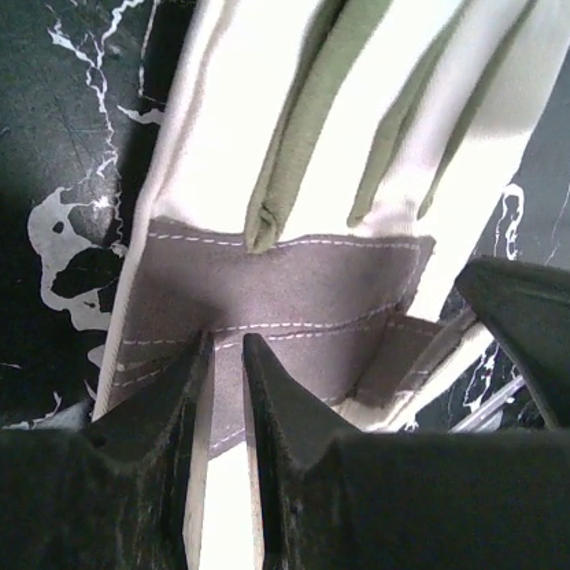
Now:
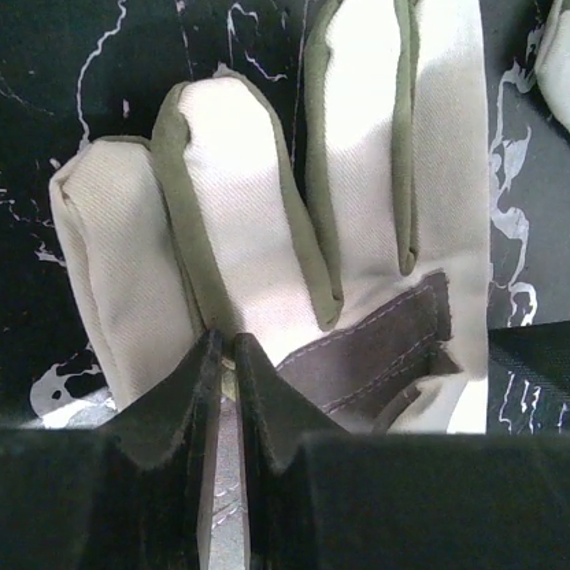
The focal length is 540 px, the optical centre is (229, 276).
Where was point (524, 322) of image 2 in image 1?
[509, 231]
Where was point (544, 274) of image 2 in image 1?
[533, 180]
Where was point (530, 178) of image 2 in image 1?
hidden
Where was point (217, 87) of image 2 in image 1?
out of view
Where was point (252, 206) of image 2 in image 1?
[303, 19]
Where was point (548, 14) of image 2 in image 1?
out of view
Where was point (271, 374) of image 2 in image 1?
on the gripper
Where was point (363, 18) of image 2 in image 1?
out of view
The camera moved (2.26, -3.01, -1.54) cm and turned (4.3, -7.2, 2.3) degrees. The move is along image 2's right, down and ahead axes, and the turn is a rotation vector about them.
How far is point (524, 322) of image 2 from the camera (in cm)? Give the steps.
Same point in image 1: (509, 231)
Lens distortion: small
Corrected for the turn = (509, 231) rotated by (-4.3, 7.2, -2.3) degrees = (599, 256)
Shift in x = 599 - 524 = 75 px
Pixels from centre = 599 - 229 = 370 px
Depth = (focal length · move right - pixels from centre · move ahead) / shift = (540 · 2.26 - 370 · (-1.54)) / 75 = (1220.4 - (-569.8)) / 75 = 1790.2 / 75 = 23.9 cm
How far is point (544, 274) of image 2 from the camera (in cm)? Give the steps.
Same point in image 1: (533, 180)
Lens distortion: small
Corrected for the turn = (533, 180) rotated by (-4.3, 7.2, -2.3) degrees = (622, 201)
Shift in x = 622 - 544 = 78 px
Pixels from centre = 622 - 229 = 393 px
Depth = (focal length · move right - pixels from centre · move ahead) / shift = (540 · 2.26 - 393 · (-1.54)) / 78 = (1220.4 - (-605.22)) / 78 = 1825.62 / 78 = 23.4 cm
